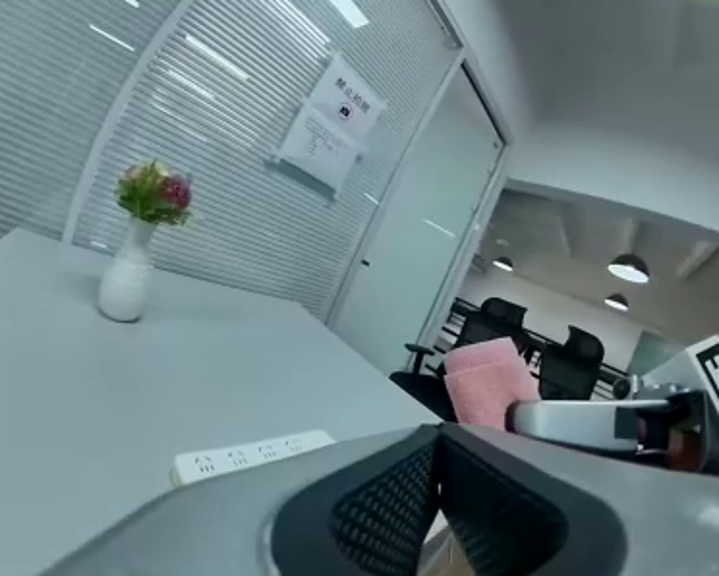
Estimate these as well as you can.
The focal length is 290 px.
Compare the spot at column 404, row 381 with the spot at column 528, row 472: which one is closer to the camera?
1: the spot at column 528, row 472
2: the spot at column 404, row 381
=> 1
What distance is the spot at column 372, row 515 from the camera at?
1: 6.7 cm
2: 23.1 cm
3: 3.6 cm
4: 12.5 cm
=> 1
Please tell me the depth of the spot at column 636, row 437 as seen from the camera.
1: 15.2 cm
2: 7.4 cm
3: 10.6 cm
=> 3
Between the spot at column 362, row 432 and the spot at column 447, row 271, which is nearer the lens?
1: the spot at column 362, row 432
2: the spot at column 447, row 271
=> 1
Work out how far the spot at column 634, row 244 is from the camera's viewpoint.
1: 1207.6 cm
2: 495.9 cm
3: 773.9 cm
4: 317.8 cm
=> 4
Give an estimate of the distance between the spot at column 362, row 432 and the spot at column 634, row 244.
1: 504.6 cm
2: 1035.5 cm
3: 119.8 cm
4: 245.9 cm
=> 1
